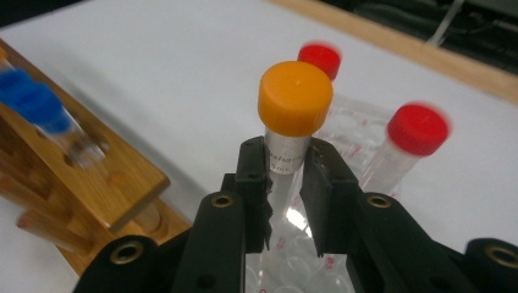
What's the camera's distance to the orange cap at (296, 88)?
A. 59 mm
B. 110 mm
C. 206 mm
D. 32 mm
A. 59 mm
